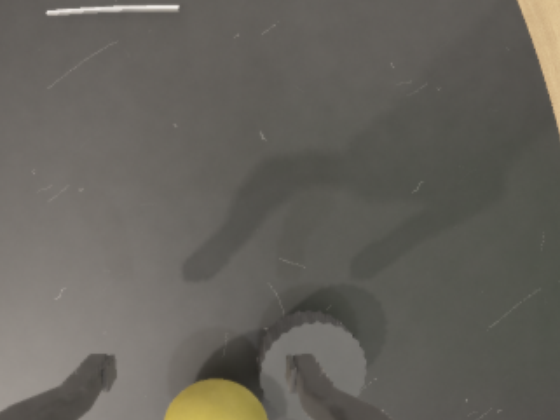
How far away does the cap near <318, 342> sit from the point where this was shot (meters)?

approximately 0.19 m

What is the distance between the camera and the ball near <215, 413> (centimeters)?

approximately 17 cm

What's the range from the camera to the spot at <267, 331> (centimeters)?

approximately 21 cm

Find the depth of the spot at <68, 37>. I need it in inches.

approximately 8 in

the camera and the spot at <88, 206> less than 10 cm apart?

no

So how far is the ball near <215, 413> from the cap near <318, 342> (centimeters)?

approximately 5 cm

